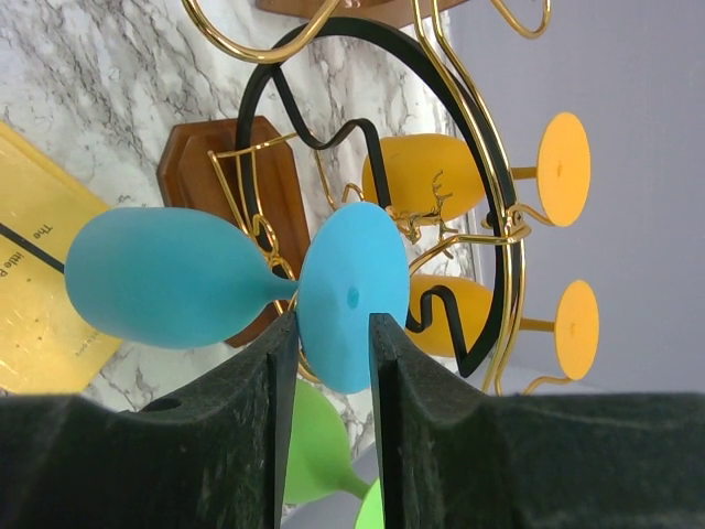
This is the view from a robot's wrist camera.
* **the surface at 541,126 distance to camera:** 0.582 m
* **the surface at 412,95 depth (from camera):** 0.574 m
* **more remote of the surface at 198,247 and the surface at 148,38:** the surface at 148,38
